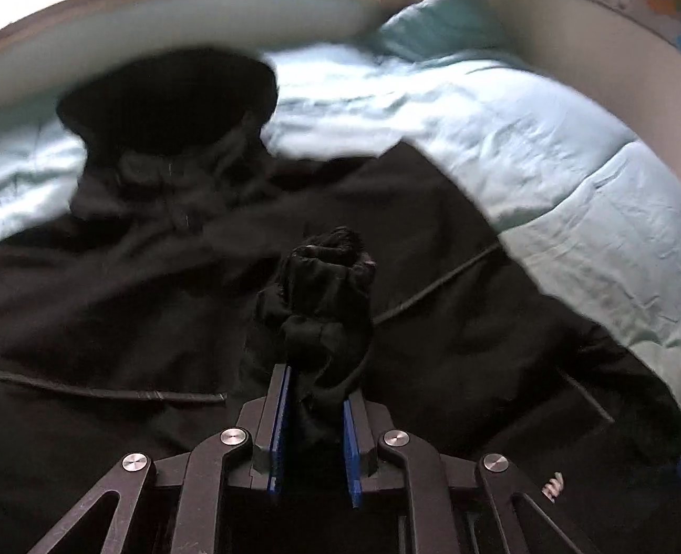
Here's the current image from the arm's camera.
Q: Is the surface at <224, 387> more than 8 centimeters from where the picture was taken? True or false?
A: True
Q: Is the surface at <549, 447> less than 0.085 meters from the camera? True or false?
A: False
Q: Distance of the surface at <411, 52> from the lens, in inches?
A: 26.1
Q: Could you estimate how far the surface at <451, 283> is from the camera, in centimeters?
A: 22.6
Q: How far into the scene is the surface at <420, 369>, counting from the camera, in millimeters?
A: 185
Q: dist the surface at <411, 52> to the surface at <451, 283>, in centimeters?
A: 72.7
